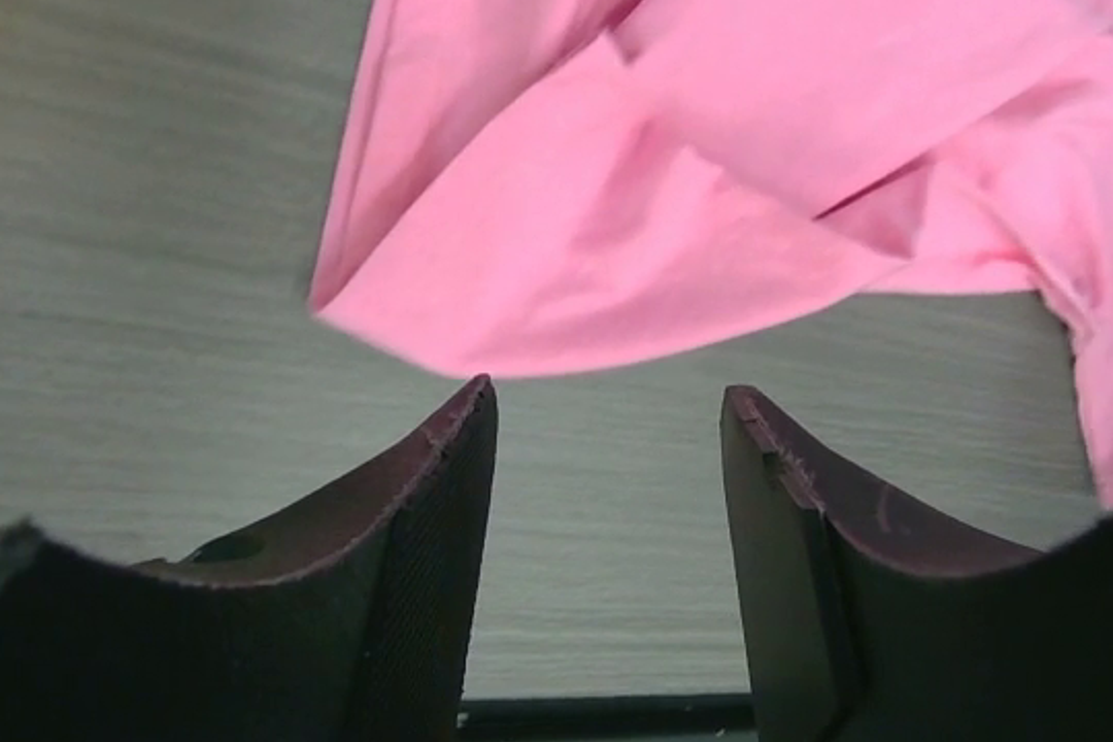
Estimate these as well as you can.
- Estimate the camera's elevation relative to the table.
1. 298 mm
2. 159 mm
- 1
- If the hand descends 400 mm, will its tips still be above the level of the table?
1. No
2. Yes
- 1
